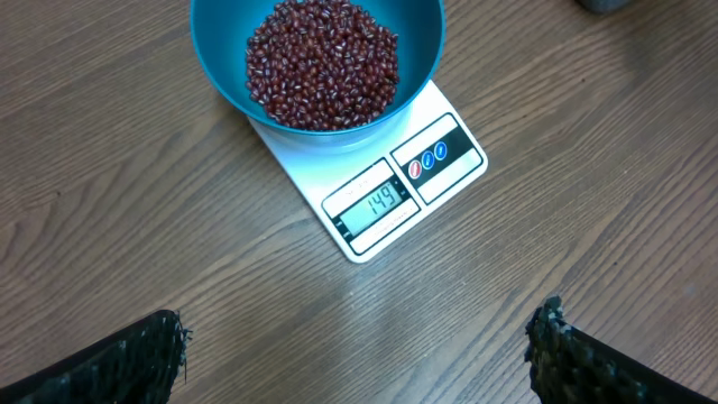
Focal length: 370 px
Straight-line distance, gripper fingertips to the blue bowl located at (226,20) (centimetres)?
25.5

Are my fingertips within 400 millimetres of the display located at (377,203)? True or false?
true

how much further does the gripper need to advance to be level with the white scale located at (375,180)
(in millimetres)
212

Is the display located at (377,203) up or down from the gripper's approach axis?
down

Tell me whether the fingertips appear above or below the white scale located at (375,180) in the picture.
below

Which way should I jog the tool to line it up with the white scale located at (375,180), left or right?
right

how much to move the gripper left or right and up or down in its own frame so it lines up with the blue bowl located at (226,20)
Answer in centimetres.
9.7 left; 7.6 up

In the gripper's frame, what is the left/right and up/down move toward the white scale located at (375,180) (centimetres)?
1.3 right; 4.5 down

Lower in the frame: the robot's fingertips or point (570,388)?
point (570,388)

